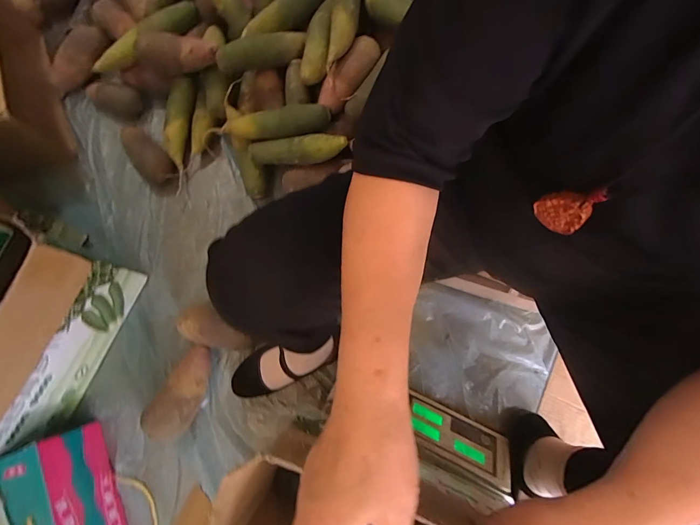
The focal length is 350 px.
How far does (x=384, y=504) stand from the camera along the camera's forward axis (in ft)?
0.64

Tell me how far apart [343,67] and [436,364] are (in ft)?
2.00

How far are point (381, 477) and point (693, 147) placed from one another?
0.23m

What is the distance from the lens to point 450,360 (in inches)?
27.61

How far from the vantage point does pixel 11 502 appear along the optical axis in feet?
1.79

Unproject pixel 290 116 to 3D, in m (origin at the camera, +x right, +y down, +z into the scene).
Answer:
(-0.117, -0.286, 0.685)

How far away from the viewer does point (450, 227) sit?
0.38m

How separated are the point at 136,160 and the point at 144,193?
0.07 meters

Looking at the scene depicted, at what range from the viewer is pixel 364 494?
0.626 feet

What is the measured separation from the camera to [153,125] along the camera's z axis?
2.742ft

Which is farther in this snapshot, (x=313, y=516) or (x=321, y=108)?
(x=321, y=108)

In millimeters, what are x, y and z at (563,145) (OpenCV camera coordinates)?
(136, -75, 224)

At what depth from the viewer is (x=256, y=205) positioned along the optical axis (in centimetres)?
75.8

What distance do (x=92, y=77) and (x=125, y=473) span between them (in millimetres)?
858

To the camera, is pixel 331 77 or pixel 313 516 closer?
pixel 313 516

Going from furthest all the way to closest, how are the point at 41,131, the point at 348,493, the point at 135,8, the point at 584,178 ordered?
the point at 135,8, the point at 41,131, the point at 584,178, the point at 348,493

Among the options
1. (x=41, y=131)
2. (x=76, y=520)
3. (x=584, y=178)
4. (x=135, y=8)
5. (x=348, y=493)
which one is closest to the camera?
(x=348, y=493)

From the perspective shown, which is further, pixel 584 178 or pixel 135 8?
pixel 135 8

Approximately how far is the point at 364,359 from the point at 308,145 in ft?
1.81

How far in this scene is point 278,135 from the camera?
0.70 metres

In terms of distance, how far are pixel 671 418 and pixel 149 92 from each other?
103.4cm

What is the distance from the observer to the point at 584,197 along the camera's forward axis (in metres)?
0.24

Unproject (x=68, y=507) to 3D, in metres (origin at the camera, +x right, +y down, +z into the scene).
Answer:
(-0.447, 0.390, 0.556)
